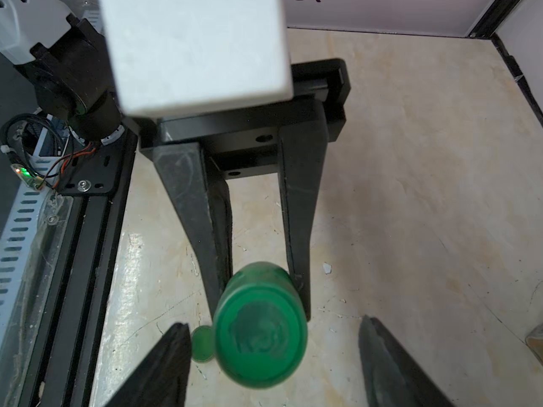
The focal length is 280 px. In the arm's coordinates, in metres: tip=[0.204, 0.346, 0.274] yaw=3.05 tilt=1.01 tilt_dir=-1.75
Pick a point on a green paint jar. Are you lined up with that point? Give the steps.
Green paint jar: pixel (259, 323)
Going straight down, the gripper lands at: (275, 336)
Error right in the picture ≈ -0.005 m
Error up in the picture ≈ 0.004 m
Picture right, in the arm's axes = (cos(yaw), sin(yaw)) = (cos(3.05), sin(3.05)) = (-0.996, 0.091)
Picture up, in the arm's axes = (-sin(yaw), cos(yaw)) = (-0.091, -0.996)
Move = error right × picture right + error up × picture up = -0.005 × (-0.996, 0.091) + 0.004 × (-0.091, -0.996) = (0.005, -0.004) m
New position = tip + move = (0.204, 0.346) + (0.005, -0.004) = (0.209, 0.342) m
Length of the move = √(0.005² + (-0.004)²) = 0.006 m
Lined up (within 0.02 m)? 0.006 < 0.02, so yes
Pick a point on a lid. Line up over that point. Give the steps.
Lid: pixel (200, 345)
Going straight down, the gripper lands at: (275, 336)
Error right in the picture ≈ -0.045 m
Error up in the picture ≈ 0.004 m
Picture right, in the arm's axes = (cos(yaw), sin(yaw)) = (cos(3.05), sin(3.05)) = (-0.996, 0.091)
Picture up, in the arm's axes = (-sin(yaw), cos(yaw)) = (-0.091, -0.996)
Move = error right × picture right + error up × picture up = -0.045 × (-0.996, 0.091) + 0.004 × (-0.091, -0.996) = (0.044, -0.008) m
New position = tip + move = (0.204, 0.346) + (0.044, -0.008) = (0.248, 0.338) m
Length of the move = √(0.044² + (-0.008)²) = 0.045 m
Lined up before moving (within 0.02 m)? 0.045 ≥ 0.02, so no
